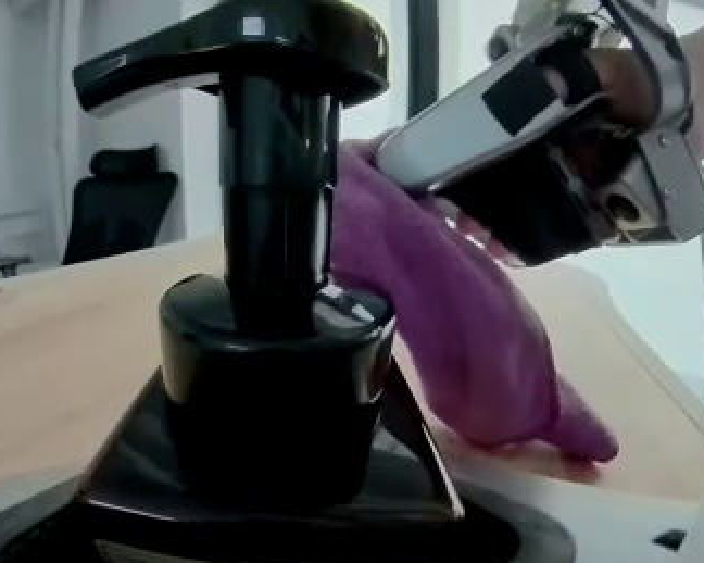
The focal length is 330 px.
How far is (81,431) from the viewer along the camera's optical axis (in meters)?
0.112

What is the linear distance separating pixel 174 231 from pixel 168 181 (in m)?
0.230

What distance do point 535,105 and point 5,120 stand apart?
2.238 meters

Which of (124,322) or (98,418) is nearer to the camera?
(98,418)

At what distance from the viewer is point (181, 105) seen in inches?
45.36

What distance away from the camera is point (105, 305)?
253 millimetres

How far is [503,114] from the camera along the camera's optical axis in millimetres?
113

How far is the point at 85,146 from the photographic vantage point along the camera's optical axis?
1283mm

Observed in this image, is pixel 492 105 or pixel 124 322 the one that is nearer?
pixel 492 105

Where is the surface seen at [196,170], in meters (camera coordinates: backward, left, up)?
(-1.290, 0.656, 0.500)

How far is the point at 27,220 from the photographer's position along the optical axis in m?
1.259

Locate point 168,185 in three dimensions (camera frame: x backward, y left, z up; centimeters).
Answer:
(-118.6, 73.6, 41.1)

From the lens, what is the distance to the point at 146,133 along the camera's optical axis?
123.2 centimetres

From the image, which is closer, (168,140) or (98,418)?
(98,418)

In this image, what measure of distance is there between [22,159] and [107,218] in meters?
0.890

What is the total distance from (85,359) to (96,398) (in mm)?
51

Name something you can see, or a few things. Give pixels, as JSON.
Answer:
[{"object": "black soap dispenser", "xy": [268, 394]}, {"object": "cloth", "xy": [466, 316]}]

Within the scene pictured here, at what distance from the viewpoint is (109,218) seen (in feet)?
3.635
